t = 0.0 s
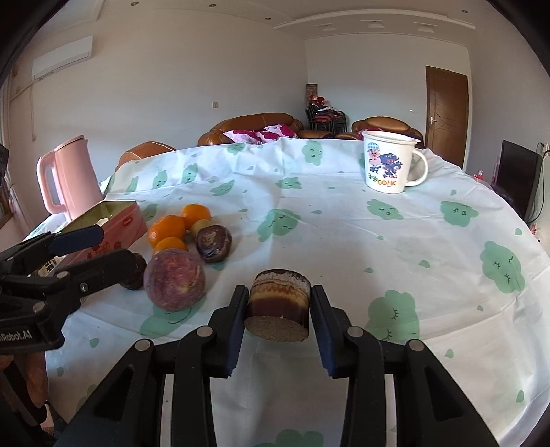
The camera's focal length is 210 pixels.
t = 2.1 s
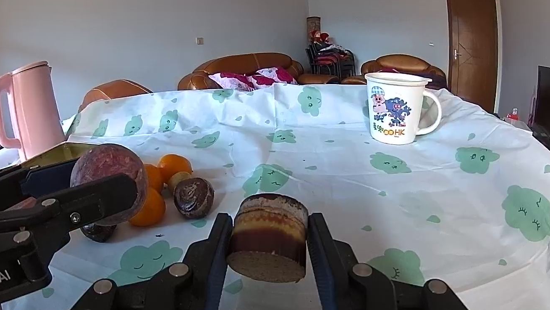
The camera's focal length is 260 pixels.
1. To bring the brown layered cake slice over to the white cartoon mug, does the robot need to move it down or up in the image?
up
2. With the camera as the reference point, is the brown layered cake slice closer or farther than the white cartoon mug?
closer
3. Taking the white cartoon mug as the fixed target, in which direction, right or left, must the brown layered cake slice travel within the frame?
right
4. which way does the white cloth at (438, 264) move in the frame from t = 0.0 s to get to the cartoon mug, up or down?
up
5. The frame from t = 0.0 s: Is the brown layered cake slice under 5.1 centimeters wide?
yes
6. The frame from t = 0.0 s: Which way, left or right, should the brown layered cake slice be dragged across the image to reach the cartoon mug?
right
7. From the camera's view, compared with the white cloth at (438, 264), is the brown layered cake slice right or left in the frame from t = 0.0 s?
left
